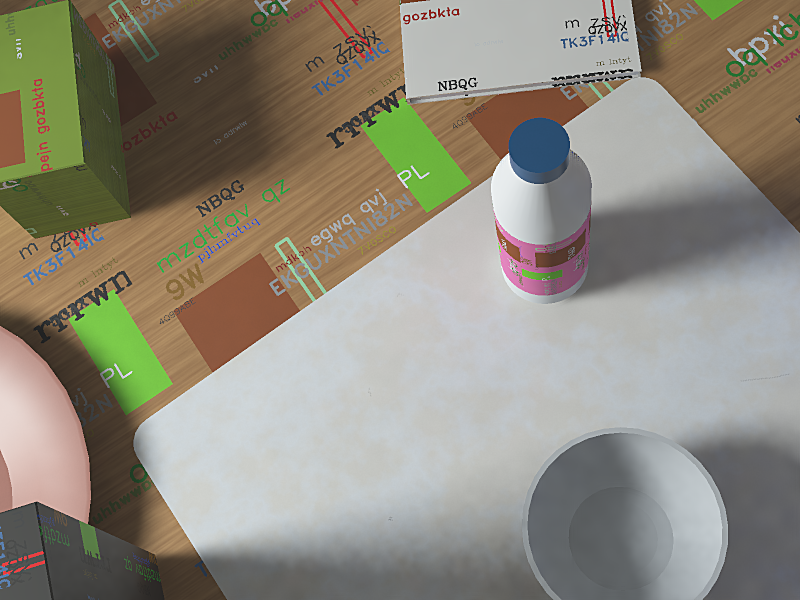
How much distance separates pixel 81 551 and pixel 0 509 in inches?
6.49

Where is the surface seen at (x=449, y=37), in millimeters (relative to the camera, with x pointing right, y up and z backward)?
(32, 171, -803)

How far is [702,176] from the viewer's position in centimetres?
75.7

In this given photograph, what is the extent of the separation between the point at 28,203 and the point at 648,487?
0.408 metres

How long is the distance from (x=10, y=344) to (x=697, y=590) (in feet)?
1.406

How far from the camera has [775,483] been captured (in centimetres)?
69.0

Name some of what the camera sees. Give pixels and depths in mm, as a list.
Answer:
- bottle [542,213]: 629 mm

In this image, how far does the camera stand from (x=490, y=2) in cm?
80.8

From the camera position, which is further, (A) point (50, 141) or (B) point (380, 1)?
(B) point (380, 1)

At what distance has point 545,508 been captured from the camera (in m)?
0.681

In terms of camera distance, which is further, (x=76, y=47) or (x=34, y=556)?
(x=76, y=47)

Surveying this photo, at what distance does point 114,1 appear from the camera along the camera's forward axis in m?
0.858

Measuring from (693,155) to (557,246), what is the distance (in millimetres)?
155

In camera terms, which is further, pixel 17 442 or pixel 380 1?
pixel 380 1

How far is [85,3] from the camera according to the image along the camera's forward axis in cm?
86.0

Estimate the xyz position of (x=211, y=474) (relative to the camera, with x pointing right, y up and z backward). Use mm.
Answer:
(-112, -104, -734)

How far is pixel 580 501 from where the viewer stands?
69.5cm

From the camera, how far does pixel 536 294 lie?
72.9 cm
